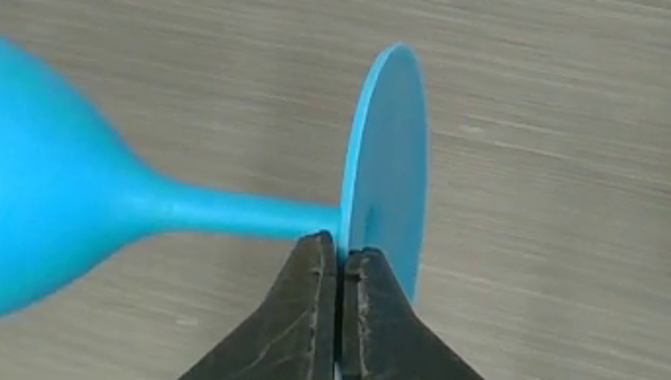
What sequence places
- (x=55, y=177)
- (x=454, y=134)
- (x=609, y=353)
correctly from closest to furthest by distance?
(x=55, y=177) → (x=609, y=353) → (x=454, y=134)

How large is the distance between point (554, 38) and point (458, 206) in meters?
0.123

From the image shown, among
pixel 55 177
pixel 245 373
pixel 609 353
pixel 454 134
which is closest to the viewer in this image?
pixel 245 373

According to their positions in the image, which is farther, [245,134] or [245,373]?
[245,134]

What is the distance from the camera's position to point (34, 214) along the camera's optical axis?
6.79 inches

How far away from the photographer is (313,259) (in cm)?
13.0

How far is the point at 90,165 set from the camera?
0.178 meters

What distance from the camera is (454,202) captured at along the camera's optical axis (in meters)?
0.513

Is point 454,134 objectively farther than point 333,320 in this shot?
Yes

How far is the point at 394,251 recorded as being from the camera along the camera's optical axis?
17.3cm

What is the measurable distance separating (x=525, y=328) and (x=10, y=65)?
370 millimetres

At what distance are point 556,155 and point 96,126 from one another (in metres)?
0.372

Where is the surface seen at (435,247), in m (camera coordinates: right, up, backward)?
(0.060, -0.034, -0.509)

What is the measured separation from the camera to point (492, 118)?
20.48 inches

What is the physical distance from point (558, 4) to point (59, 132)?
41.7 centimetres

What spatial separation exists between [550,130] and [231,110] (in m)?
0.204

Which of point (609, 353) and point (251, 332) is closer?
point (251, 332)

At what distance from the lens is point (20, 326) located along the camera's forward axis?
0.548m

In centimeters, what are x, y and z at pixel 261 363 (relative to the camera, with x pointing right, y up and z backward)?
(-0.8, -1.8, -9.1)

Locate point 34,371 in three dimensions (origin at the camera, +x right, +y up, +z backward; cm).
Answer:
(-18.9, -11.3, -53.9)

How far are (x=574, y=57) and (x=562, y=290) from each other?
0.145 m

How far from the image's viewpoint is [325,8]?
0.559 m

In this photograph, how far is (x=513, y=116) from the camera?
518 millimetres
